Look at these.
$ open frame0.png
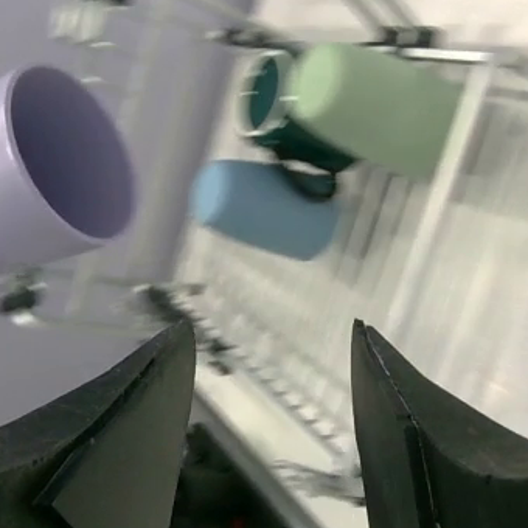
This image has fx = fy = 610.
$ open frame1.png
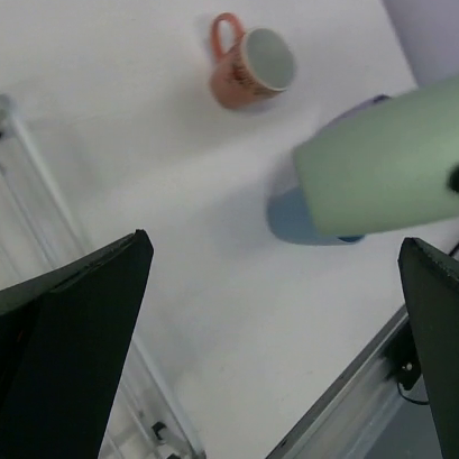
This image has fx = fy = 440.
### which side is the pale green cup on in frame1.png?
right

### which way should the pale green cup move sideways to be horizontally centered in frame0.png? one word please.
left

